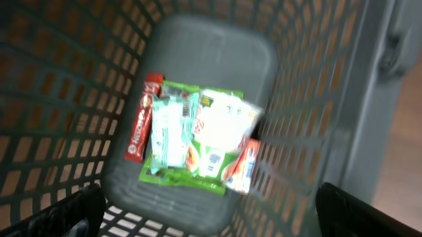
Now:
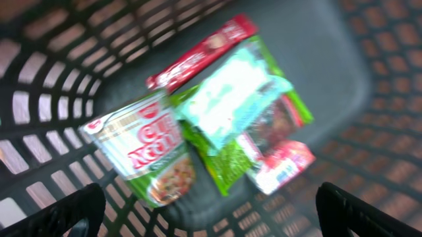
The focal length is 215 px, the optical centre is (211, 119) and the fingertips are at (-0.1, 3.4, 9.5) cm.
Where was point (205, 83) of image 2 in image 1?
[152, 138]
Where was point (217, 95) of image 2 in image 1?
[163, 139]
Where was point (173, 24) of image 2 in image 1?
[109, 117]
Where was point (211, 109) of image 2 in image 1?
[167, 149]
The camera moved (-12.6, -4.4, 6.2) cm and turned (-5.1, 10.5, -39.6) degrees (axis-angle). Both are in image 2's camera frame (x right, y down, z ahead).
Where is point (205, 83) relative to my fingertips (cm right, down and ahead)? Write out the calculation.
In image 1: (152, 138)
Lens distortion: small
Without the rotation = (152, 138) rotated by (5.1, -10.5, 39.6) degrees = (118, 62)
Parallax in x = 118 − 205 = -87 px
Pixels from centre = 118 − 211 = -93 px
Depth = (focal length × move right − pixels from centre × move ahead) / parallax = (215 × (-12.6) − (-93) × 6.2) / (-87) = (-2709 − (-576.6)) / (-87) = -2132.4 / (-87) = 24.5 cm
Right of the camera = (x − centre x) × depth / focal length = (205 − 211) × 24.5 / 215 = -0.7 cm
Down from the camera = (y − centre y) × depth / focal length = (83 − 119) × 24.5 / 215 = -4.1 cm
Offset = (right, down, depth) − fingertips = (-0.7, -4.1, 24.5) − (-0.1, 3.4, 9.5) = (-0.6, -7.5, 15.0) cm
Would the fingertips close on that exact spot? no
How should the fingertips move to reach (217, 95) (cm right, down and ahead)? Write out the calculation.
In image 1: (163, 139)
Lens distortion: small
Without the rotation = (163, 139) rotated by (5.1, -10.5, 39.6) degrees = (127, 71)
Parallax in x = 127 − 217 = -90 px
Pixels from centre = 127 − 211 = -84 px
Depth = (focal length × move right − pixels from centre × move ahead) / parallax = (215 × (-12.6) − (-84) × 6.2) / (-90) = (-2709 − (-520.8)) / (-90) = -2188.2 / (-90) = 24.3 cm
Right of the camera = (x − centre x) × depth / focal length = (217 − 211) × 24.3 / 215 = 0.7 cm
Down from the camera = (y − centre y) × depth / focal length = (95 − 119) × 24.3 / 215 = -2.7 cm
Offset = (right, down, depth) − fingertips = (0.7, -2.7, 24.3) − (-0.1, 3.4, 9.5) = (0.8, -6.1, 14.8) cm
Would the fingertips close on that exact spot? no
